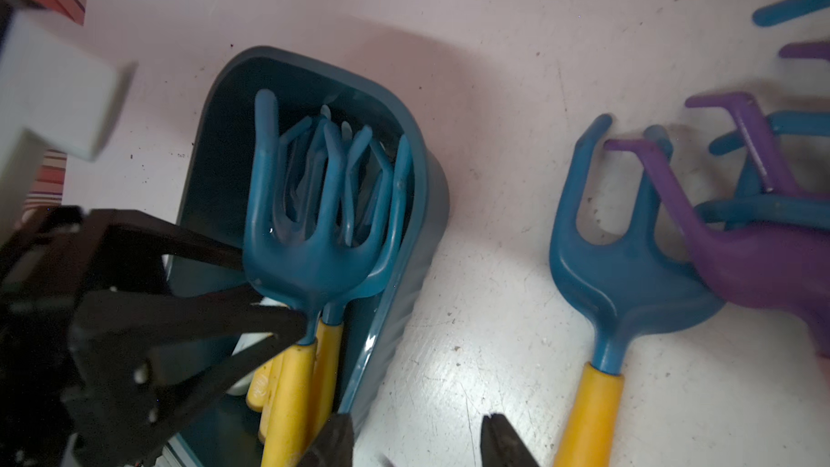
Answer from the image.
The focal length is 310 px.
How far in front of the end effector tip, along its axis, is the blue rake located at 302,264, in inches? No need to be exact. Still 3 in.
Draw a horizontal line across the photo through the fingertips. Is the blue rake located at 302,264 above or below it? In the photo, the blue rake located at 302,264 is above the fingertips.
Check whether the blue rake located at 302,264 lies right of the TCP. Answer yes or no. no
